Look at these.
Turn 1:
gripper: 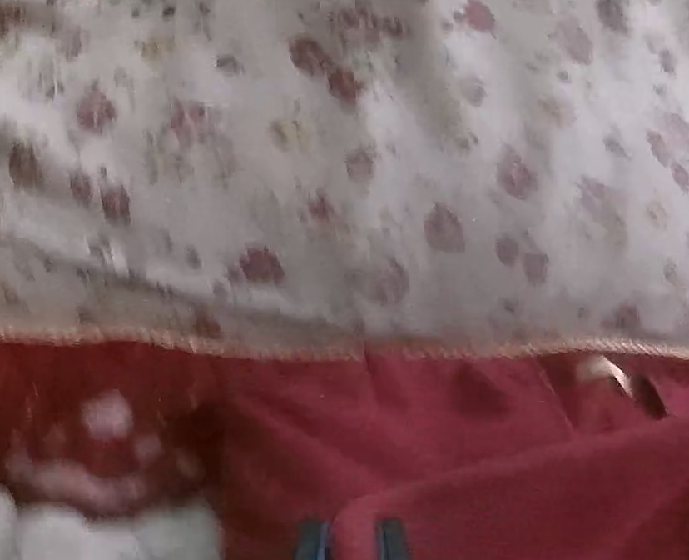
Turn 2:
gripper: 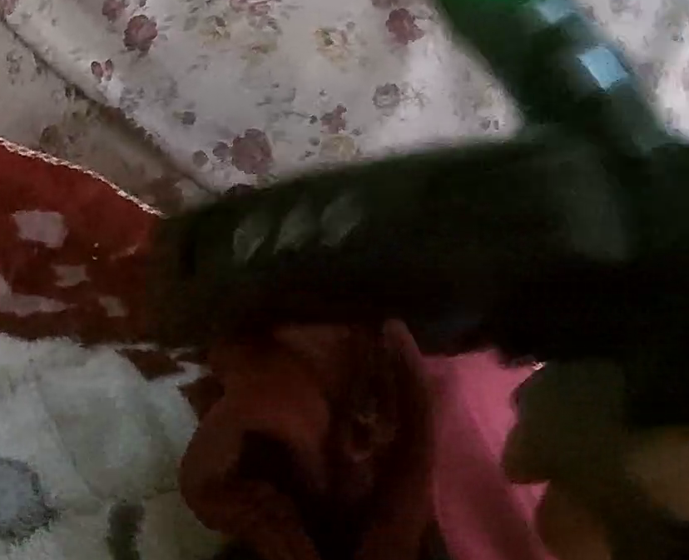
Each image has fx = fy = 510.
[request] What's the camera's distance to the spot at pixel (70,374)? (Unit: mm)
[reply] about 153 millimeters
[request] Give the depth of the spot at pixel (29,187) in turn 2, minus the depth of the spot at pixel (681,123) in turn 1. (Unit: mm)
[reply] -110 millimeters
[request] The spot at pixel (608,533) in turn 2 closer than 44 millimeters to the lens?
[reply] no
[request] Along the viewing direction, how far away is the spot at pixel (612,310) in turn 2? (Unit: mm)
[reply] about 72 millimeters
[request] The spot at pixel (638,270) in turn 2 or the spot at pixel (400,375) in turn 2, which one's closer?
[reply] the spot at pixel (638,270) in turn 2
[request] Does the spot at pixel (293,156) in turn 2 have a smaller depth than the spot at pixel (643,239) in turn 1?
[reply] yes
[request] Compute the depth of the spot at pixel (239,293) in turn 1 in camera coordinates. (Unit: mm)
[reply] about 306 millimeters
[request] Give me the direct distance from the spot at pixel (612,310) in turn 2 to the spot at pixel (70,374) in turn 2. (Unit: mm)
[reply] about 159 millimeters
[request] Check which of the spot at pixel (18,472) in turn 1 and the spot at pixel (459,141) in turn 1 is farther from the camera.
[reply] the spot at pixel (459,141) in turn 1
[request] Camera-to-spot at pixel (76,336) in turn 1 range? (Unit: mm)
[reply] about 297 millimeters
